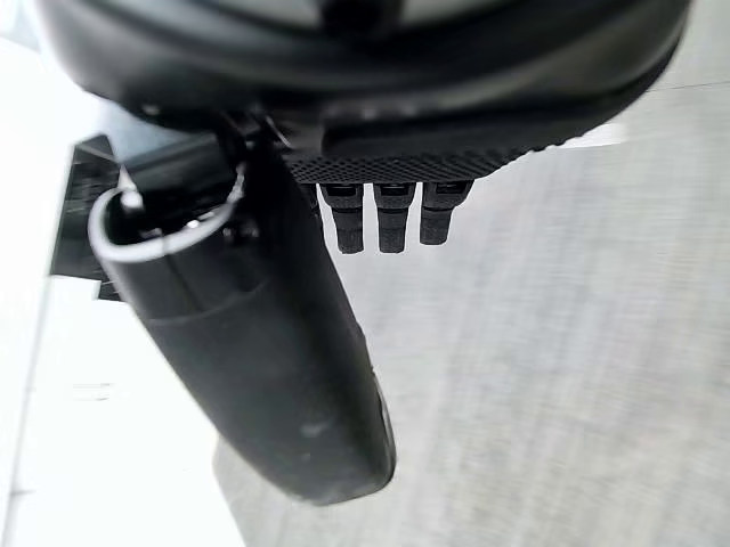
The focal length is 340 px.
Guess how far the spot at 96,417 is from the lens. Roughly 48.1 in
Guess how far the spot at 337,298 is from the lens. Roughly 2.4 in
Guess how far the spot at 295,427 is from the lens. Roughly 2.4 in
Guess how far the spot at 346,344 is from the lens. Roughly 2.4 in
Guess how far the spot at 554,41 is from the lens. Roughly 1.6 in
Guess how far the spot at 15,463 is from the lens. Roughly 42.6 in
